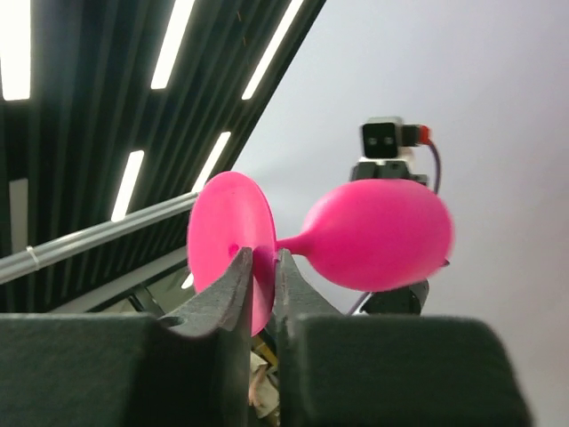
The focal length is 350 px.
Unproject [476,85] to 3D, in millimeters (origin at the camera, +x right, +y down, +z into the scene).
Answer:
(313, -202, 553)

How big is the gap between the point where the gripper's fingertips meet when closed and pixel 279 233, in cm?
78.9

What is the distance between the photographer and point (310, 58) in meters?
0.718

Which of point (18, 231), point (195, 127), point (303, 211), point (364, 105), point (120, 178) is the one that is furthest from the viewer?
point (195, 127)

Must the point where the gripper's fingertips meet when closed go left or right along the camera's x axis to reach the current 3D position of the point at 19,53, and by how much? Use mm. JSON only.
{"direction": "left", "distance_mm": 1093}

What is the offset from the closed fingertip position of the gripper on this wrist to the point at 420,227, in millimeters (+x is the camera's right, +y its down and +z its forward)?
(90, -10, 59)

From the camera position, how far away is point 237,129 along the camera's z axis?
11.194 feet

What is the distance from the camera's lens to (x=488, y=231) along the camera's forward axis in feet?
2.014

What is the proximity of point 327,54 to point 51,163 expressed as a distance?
2166mm

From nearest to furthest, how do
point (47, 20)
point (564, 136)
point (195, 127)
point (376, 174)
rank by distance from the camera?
point (376, 174) → point (564, 136) → point (47, 20) → point (195, 127)

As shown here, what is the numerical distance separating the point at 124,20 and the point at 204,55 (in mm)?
653

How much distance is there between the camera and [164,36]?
2.074 meters

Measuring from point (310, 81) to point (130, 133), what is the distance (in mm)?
2100

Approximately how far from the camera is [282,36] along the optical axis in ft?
9.544

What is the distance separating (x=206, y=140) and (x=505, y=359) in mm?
3297

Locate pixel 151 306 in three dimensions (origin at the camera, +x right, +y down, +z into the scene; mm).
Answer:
(-1512, 1105, 3997)

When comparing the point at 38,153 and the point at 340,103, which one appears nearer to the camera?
the point at 340,103

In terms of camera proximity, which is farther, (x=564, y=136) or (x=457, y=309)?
(x=457, y=309)

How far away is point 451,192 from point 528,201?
0.389 feet

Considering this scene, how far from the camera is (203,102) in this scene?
109.68 inches

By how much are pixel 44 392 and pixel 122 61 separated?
2404mm

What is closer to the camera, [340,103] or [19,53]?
[340,103]

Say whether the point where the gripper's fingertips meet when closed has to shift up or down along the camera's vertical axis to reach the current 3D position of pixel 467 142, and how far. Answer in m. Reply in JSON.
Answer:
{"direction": "up", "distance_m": 0.137}

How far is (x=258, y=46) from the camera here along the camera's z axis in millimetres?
2786

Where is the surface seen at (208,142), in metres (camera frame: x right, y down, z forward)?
(-0.685, -0.638, 3.228)

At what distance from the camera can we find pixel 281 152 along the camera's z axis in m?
0.844

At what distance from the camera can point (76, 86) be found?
1.958 m
